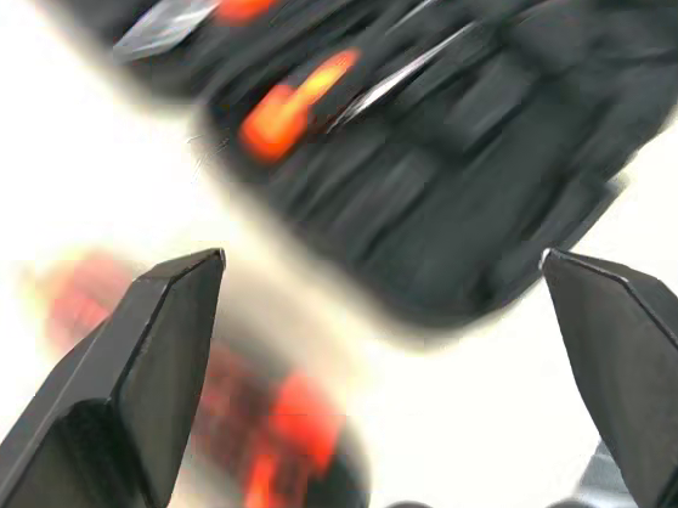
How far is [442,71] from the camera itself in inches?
8.30

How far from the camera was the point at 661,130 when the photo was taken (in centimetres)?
22.7

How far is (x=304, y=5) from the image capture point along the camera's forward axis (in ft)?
0.697

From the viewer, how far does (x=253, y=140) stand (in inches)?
7.31

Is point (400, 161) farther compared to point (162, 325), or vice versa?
point (400, 161)

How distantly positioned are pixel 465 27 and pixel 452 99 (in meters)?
0.048

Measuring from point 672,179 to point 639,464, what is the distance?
0.199 metres

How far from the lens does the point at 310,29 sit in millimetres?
208

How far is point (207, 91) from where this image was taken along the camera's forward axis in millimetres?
186

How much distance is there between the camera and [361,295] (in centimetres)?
17.8

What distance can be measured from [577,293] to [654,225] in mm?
153

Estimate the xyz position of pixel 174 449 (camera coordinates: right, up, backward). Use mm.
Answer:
(-26, -30, -75)

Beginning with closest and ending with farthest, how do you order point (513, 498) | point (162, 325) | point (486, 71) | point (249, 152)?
point (162, 325) → point (513, 498) → point (249, 152) → point (486, 71)

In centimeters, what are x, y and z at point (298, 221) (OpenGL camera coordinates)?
(-1.5, 1.2, -18.0)

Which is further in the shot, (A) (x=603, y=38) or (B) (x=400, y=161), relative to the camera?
(A) (x=603, y=38)

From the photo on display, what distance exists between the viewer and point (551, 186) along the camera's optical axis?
193 mm

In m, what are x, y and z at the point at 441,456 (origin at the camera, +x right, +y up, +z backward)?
(0.034, -0.068, -0.160)

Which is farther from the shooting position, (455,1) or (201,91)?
(455,1)

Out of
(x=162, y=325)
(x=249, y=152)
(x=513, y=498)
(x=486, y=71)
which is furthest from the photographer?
(x=486, y=71)

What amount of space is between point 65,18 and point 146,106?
0.163 feet

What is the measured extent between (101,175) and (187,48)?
0.064 m

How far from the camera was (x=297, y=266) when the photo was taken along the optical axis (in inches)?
7.14

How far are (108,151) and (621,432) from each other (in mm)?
197
